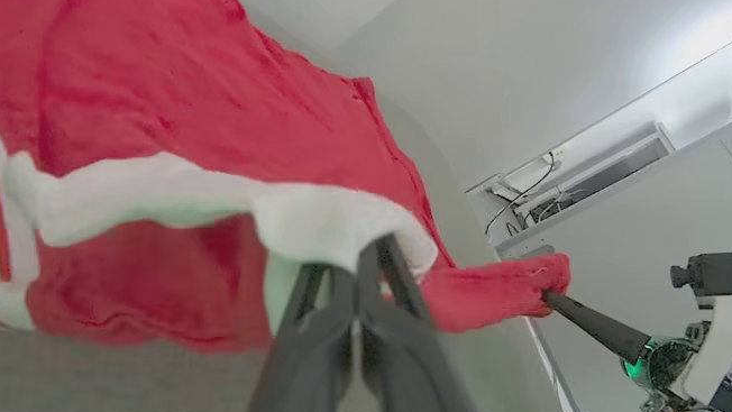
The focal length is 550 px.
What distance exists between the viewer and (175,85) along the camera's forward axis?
1.015ft

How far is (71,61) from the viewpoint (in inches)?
9.76

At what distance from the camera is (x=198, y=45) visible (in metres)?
0.352

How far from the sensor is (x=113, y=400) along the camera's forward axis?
0.208 meters

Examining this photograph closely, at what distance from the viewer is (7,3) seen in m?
0.234

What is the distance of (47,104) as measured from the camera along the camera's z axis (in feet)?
0.754

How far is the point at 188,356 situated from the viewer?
241 mm

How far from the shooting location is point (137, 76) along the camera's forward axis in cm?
28.3
